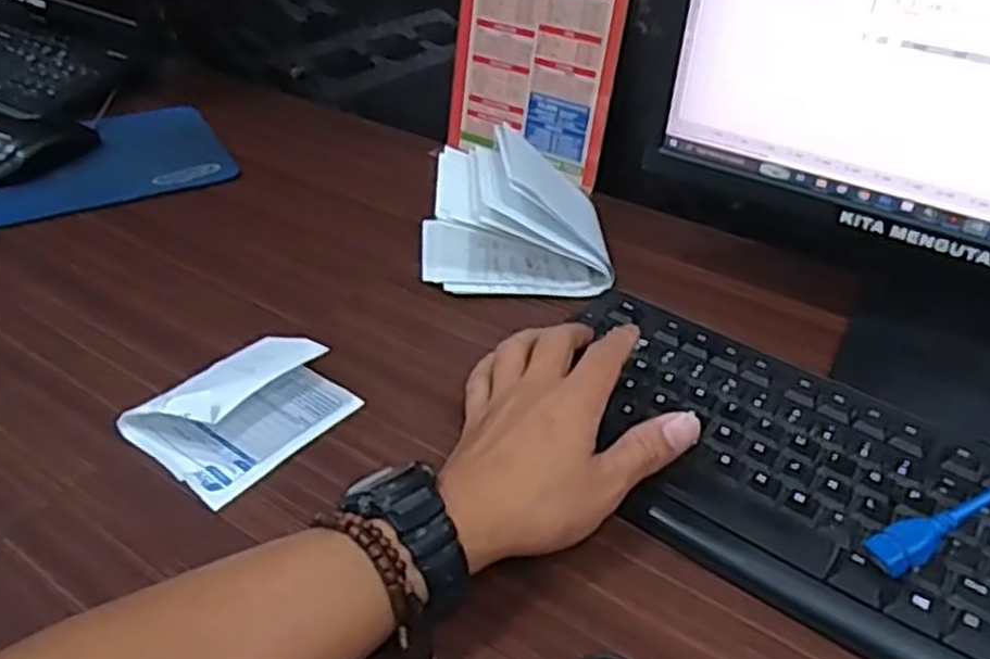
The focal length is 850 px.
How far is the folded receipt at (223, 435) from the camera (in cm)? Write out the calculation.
Edges: (163, 467), (327, 347)
True span: about 11.2 cm
Apparent span = sqrt((327 - 163)^2 + (467 - 347)^2) = 203 px
Distance from the camera = focal length * true span / apparent span = 850 * 11.2 / 203 = 46.9 cm
